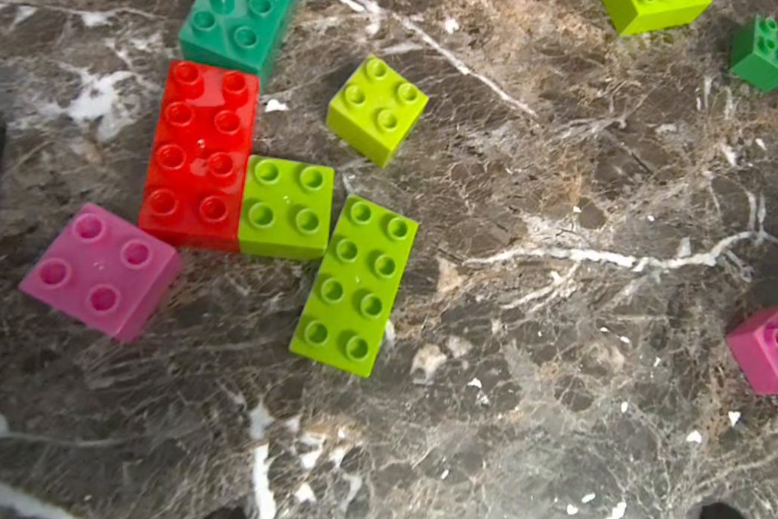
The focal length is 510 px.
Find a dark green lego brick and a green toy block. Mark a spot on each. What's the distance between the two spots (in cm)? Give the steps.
Dark green lego brick: at (232, 34), depth ≈ 20.1 cm
Green toy block: at (363, 265), depth ≈ 20.3 cm
Offset across the image ≈ 10.0 cm
Depth offset = 20.3 − 20.1 = 0.2 cm
Straight-line distance = √(offset across the image² + depth offset²) = √(10.0² + 0.2²) = 10.0 cm
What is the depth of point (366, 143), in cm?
21.7
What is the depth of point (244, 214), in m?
0.18
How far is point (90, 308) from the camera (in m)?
0.16
